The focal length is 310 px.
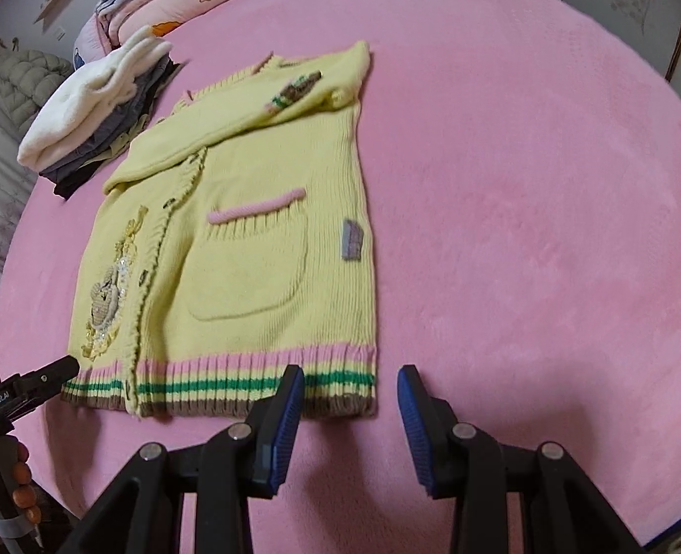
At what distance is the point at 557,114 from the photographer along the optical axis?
0.164 metres

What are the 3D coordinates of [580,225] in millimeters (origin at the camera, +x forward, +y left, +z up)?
(130, -133, 31)

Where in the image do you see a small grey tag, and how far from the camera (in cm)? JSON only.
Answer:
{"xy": [352, 240], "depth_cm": 15.8}

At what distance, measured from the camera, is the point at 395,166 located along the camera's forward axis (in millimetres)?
178

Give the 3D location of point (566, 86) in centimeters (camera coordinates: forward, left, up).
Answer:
(17.4, -19.5, 17.2)

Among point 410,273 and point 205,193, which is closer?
point 410,273

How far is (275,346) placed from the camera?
0.149 metres

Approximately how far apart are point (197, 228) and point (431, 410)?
0.191m

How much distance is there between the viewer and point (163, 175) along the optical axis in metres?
0.258

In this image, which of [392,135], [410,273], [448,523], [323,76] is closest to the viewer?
[448,523]

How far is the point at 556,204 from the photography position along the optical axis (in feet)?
0.456

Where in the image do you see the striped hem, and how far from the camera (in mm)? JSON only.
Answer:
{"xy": [220, 389], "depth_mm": 143}

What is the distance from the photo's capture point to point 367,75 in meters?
0.233

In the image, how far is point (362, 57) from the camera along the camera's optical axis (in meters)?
0.240

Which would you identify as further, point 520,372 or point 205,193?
point 205,193

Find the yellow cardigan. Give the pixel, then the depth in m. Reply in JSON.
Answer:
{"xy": [250, 229], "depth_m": 0.183}

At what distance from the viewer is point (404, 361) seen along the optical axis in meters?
0.132

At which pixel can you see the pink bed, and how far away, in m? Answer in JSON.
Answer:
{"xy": [549, 199], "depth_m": 0.142}

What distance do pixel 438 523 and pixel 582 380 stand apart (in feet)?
0.302

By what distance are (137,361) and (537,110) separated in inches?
12.64
